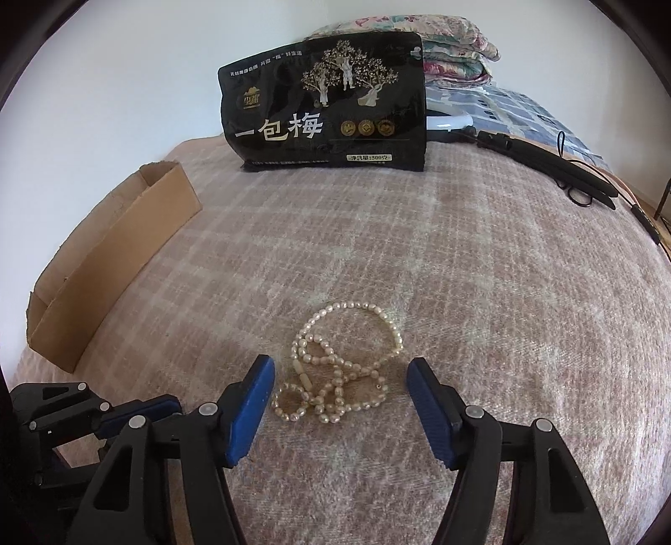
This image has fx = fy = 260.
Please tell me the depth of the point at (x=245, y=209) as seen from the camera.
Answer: The camera is 0.237 m from the point at (x=245, y=209).
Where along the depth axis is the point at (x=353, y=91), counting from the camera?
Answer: The camera is 0.196 m from the point at (x=353, y=91).
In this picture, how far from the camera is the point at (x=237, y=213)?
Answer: About 0.236 m.
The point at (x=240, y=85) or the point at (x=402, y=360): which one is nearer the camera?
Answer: That would be the point at (x=402, y=360).
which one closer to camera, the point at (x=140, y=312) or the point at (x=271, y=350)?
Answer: The point at (x=271, y=350).
